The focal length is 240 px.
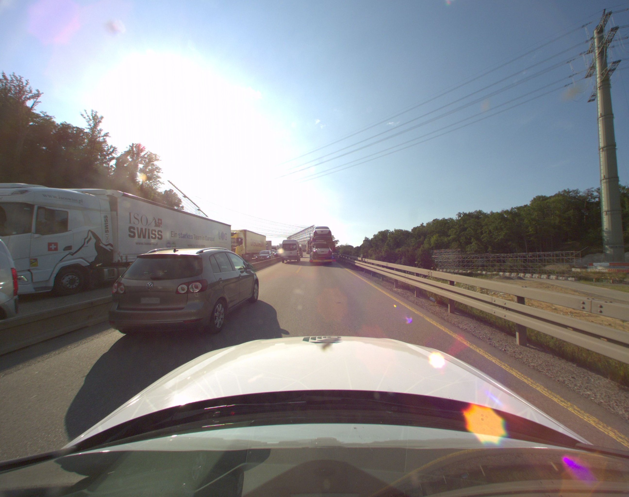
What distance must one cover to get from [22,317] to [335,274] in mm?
12133

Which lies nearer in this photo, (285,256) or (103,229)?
(103,229)

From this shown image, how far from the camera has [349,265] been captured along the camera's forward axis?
879 inches

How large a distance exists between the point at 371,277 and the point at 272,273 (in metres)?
6.32

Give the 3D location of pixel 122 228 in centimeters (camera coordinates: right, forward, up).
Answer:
(-854, 1021, 79)

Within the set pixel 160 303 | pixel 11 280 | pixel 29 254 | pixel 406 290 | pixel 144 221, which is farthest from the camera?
pixel 144 221

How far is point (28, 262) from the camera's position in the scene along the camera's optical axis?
4433 millimetres

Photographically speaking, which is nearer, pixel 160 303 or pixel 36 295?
pixel 160 303

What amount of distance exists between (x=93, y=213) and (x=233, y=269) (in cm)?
753

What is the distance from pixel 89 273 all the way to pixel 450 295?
12.0m

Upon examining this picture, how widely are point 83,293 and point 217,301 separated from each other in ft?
25.3

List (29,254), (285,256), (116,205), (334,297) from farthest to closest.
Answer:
(285,256) > (116,205) > (334,297) > (29,254)

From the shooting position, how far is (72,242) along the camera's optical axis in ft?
26.7

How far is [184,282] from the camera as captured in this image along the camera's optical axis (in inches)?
145

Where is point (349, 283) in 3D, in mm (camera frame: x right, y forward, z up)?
(1375, 10578, -1591)

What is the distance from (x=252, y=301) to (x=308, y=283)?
4431 millimetres

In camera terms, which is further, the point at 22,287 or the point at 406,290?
the point at 406,290

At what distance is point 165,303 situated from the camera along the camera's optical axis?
3.59 m

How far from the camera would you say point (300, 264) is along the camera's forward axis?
2357cm

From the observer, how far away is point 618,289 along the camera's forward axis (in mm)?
54607

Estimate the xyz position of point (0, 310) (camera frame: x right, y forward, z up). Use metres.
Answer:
(-5.34, 3.95, -1.05)

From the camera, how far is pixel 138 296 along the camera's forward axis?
3707 millimetres

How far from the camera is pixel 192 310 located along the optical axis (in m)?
3.69
